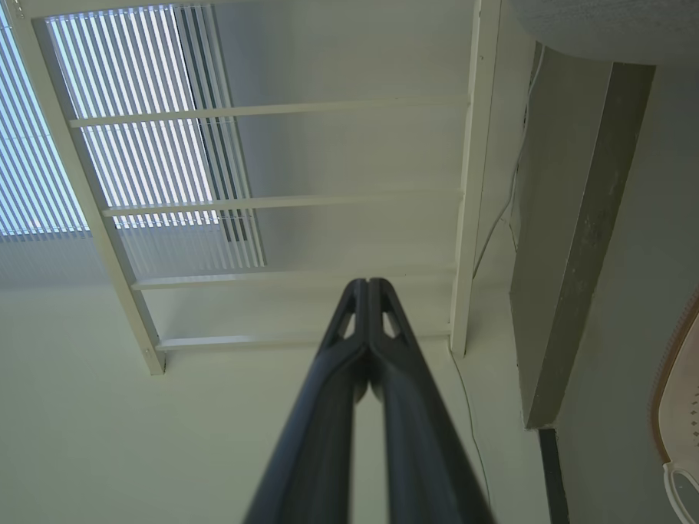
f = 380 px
Question: Which of pixel column 241, row 220 or pixel column 631, row 393 is the shorter distance from the camera?
[A] pixel column 241, row 220
[B] pixel column 631, row 393
Answer: [B] pixel column 631, row 393

Question: How big is the depth gap between pixel column 101, row 163 and pixel column 569, row 137?
[A] 12.7 cm
[B] 5.5 cm
[C] 19.2 cm
[D] 8.4 cm
Answer: [C] 19.2 cm

Question: Given pixel column 573, row 107 and pixel column 407, row 27, return the one farther from the camera.
[A] pixel column 407, row 27
[B] pixel column 573, row 107
Answer: [A] pixel column 407, row 27

Question: What's the distance to pixel column 138, row 24 from the camera position?
[A] 69.9 cm
[B] 148.2 cm
Answer: [A] 69.9 cm

Question: How far does pixel column 407, row 27 sit from pixel column 241, row 220?
[A] 22.3 cm
[B] 35.9 cm
[C] 57.9 cm
[D] 93.4 cm
Answer: [C] 57.9 cm

